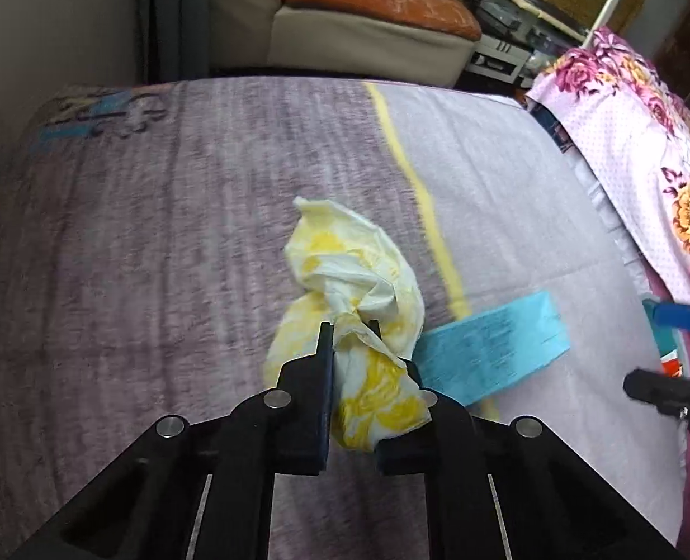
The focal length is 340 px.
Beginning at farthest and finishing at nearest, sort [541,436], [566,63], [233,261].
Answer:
[566,63] → [233,261] → [541,436]

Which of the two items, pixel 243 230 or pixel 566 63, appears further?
pixel 566 63

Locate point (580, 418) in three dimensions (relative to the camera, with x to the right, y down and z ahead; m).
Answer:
(0.172, 0.107, 0.195)

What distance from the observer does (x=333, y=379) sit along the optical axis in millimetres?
94

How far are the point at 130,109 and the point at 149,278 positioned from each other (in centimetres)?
15.6

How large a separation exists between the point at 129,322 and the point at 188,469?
4.85 inches

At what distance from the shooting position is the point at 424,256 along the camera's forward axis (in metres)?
0.22

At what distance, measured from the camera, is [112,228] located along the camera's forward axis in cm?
17.4

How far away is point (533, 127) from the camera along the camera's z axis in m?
0.35

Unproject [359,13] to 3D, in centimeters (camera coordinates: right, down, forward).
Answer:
(3.8, -69.9, 70.7)

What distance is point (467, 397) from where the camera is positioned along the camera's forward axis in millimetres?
136

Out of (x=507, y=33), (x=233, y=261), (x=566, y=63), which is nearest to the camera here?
(x=233, y=261)

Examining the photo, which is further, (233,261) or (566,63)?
(566,63)

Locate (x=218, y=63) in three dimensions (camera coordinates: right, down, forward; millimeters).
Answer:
(-354, -589, 763)

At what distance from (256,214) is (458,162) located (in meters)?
0.18

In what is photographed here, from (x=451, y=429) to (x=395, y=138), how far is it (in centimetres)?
24.6

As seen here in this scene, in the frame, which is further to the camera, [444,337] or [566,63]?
[566,63]

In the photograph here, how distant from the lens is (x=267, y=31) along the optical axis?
713 mm

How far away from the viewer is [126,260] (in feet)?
0.56

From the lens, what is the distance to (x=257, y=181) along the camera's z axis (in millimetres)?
213

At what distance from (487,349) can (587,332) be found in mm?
157

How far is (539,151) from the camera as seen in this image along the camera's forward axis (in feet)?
1.07

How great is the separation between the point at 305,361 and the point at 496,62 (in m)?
1.57
